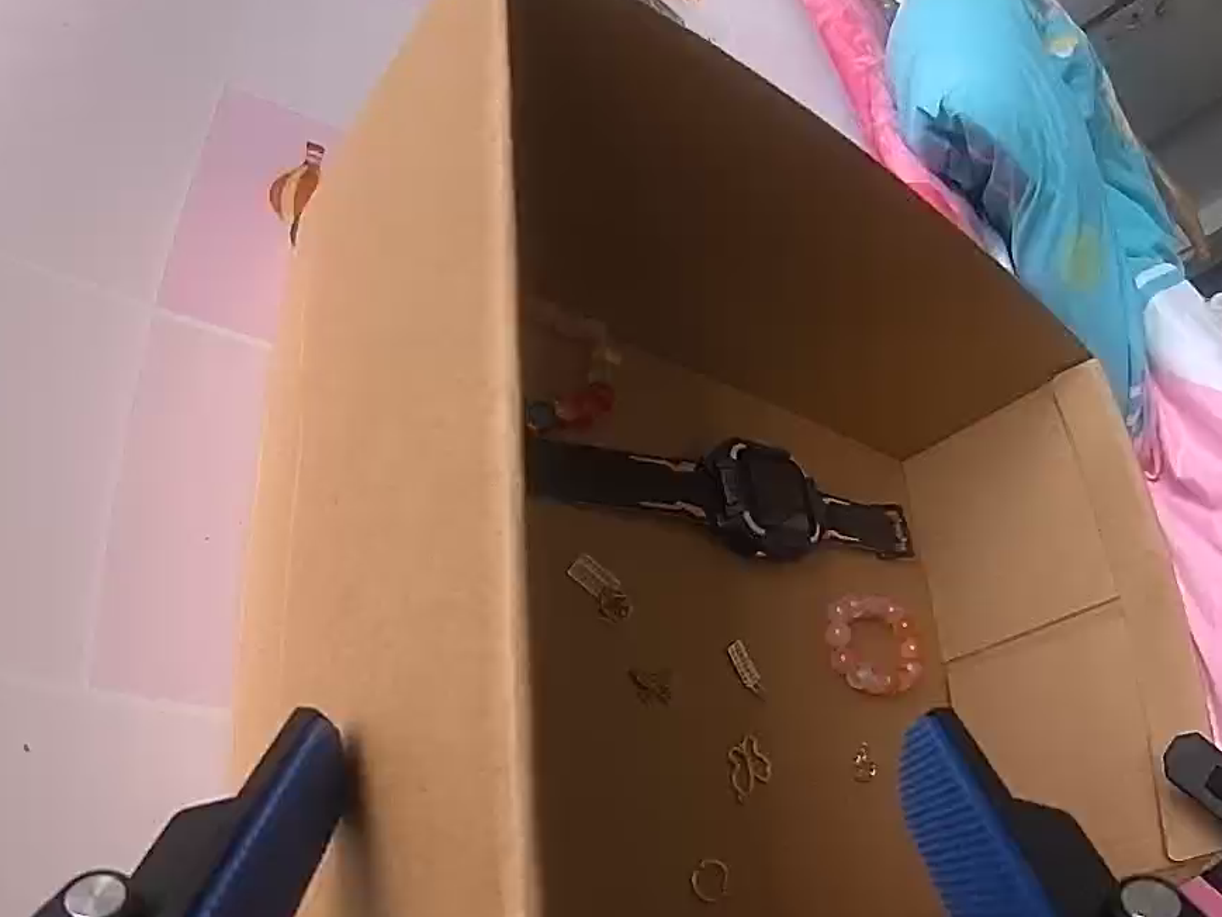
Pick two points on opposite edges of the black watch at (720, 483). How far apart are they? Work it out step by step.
Physical size ≈ 3.2 cm
Endpoints: (707, 533), (733, 438)
Apparent size = √((733 - 707)² + (533 - 438)²) = 98 px
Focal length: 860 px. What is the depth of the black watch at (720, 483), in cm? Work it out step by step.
Distance = focal length × physical size / apparent size = 860 × 3.2 / 98 = 28.1 cm
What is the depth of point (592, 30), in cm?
17.2
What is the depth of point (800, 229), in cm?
23.4
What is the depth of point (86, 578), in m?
0.16
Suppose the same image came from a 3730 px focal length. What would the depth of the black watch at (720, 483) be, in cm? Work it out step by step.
Distance = focal length × physical size / apparent size = 3730 × 3.2 / 98 = 121.8 cm
